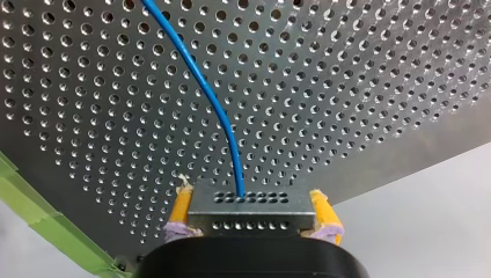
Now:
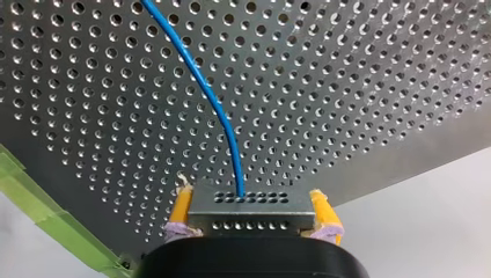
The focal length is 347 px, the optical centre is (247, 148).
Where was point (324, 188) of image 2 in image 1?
[322, 187]
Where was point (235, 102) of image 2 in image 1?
[229, 100]
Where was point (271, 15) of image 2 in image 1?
[263, 11]
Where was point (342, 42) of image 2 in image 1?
[335, 38]
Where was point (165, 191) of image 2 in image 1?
[160, 191]
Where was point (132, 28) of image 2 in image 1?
[124, 25]
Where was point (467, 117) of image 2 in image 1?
[463, 113]
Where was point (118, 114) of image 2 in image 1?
[111, 113]
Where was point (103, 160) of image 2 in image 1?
[97, 160]
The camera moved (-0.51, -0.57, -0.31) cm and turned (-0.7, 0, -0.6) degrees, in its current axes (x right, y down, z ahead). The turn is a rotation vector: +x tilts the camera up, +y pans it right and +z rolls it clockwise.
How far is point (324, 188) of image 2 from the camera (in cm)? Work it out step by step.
In image 1: (322, 187)
Lens distortion: small
Without the rotation = (322, 187) rotated by (0.7, 0, 0.6) degrees = (322, 183)
Parallax in y = 183 - 188 = -5 px, too small to triangulate
Depth by eye: about 40.8 cm
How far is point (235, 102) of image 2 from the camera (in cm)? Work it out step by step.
In image 1: (229, 100)
Lens distortion: small
Without the rotation = (229, 100) rotated by (0.7, 0, 0.6) degrees = (229, 95)
Parallax in y = 95 - 102 = -7 px, too small to triangulate
Depth by eye: about 33.4 cm
